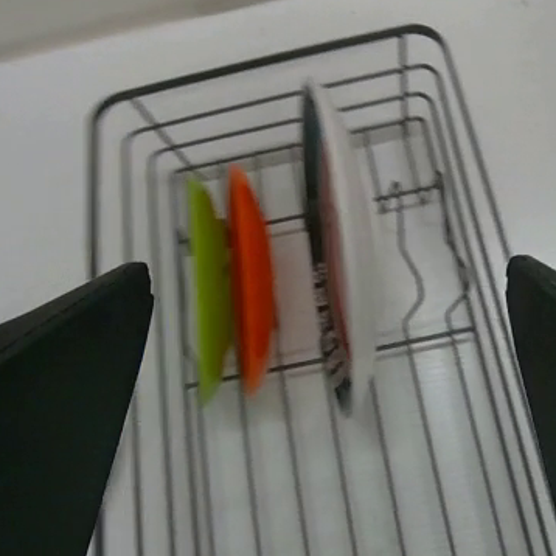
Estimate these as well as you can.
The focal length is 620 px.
Which way should the camera pan to bring the dish rack seen at <424, 476> to the centre of the view, left or right?
Answer: right
To slide the dish rack seen at <424, 476> to the nearest side edge of the photo, which way should it move, left or right?
Answer: right
